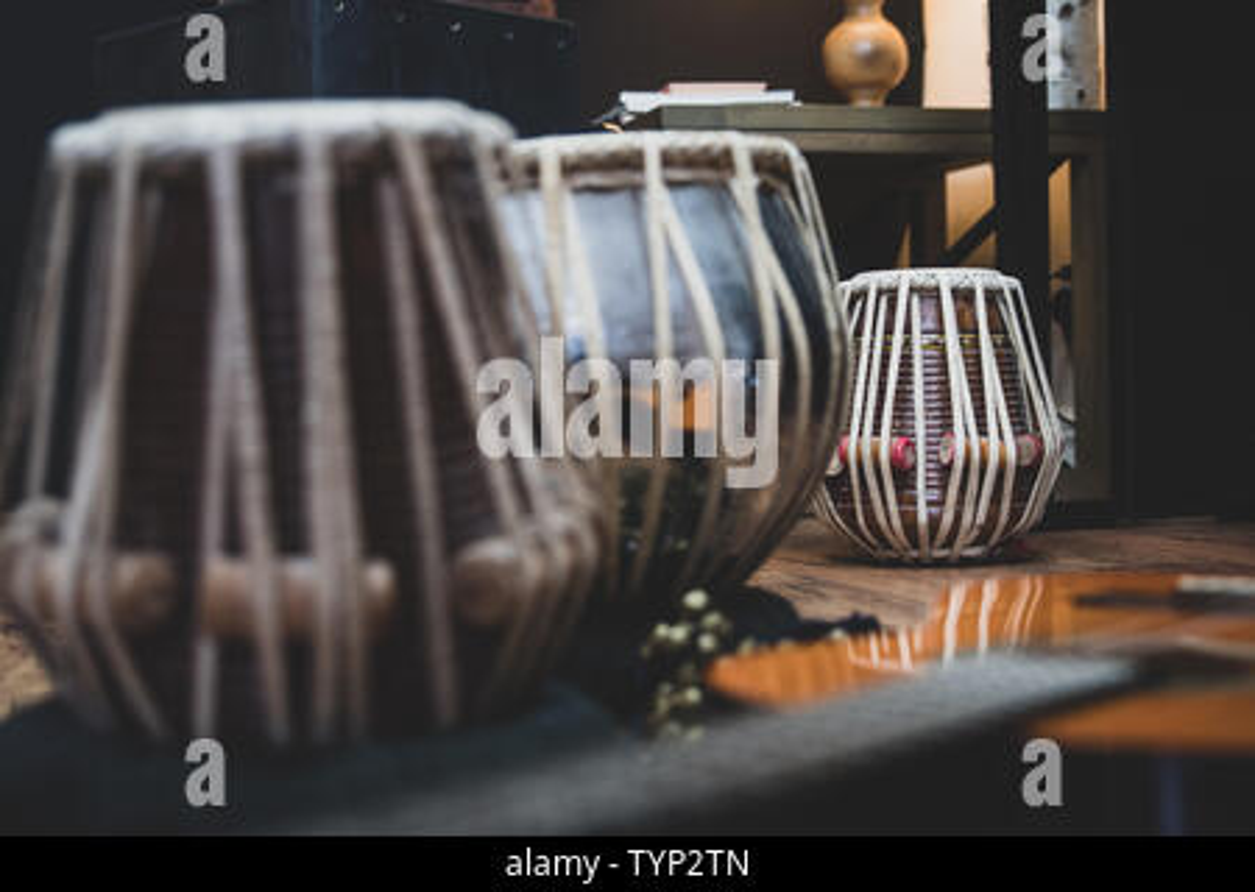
Comparing the wooden drum shell at [994, 444] with the small tabla drum at [690, 308], the nearer to the camera is the small tabla drum.
From the viewpoint of this photo, the drum rim at [670, 151] is 115 cm away.
Between point [768, 235] and point [135, 519], the one more in the foreground is point [135, 519].
From the drum rim at [670, 151] to the wooden drum shell at [994, 444] it is 58 cm.
